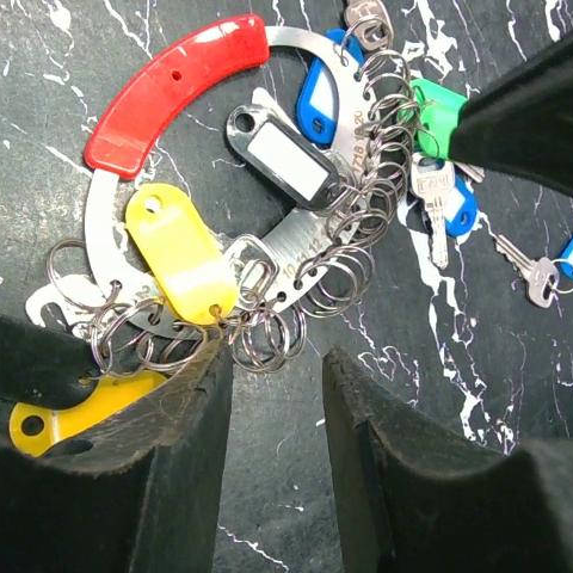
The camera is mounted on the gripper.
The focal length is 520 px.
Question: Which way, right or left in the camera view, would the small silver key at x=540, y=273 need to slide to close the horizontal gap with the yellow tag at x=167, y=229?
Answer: left

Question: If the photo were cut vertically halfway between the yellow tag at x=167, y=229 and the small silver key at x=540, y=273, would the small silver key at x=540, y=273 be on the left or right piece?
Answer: right

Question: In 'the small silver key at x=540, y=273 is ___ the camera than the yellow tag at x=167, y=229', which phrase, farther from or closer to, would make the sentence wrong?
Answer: closer to

